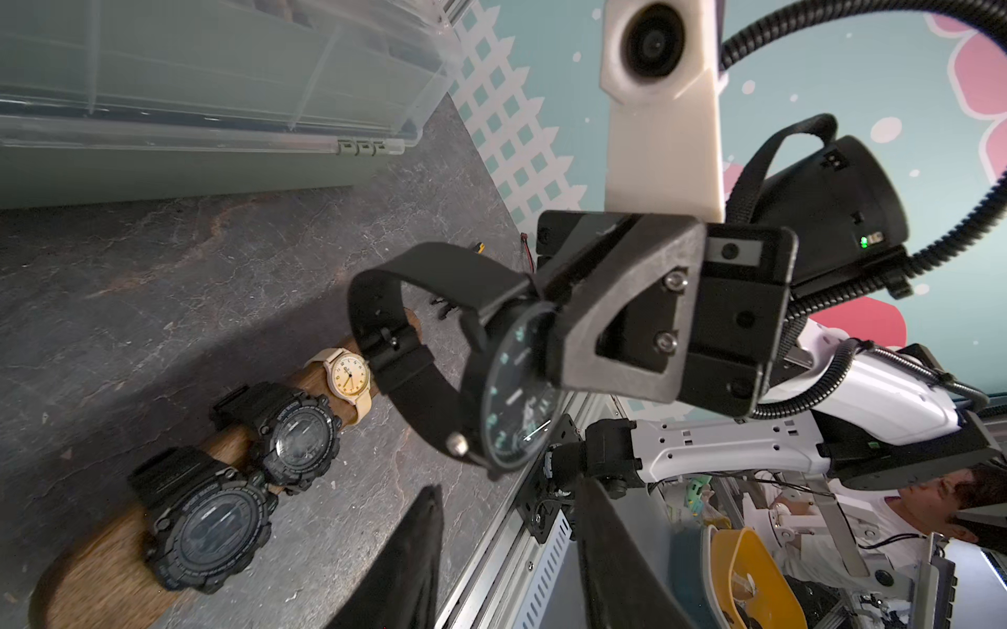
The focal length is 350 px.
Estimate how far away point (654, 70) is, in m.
0.121
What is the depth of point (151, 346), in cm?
25.6
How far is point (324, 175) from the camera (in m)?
0.368
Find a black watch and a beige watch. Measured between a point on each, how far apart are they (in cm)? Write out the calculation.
Black watch: pixel (207, 507), depth ≈ 17.6 cm
Beige watch: pixel (347, 372), depth ≈ 26.6 cm
Gap in the image plane ≈ 5.6 cm
Depth gap = 26.6 - 17.6 = 9.0 cm
Straight-line distance = √(gap in the image plane² + depth gap²) = √(5.6² + 9.0²) = 10.6 cm
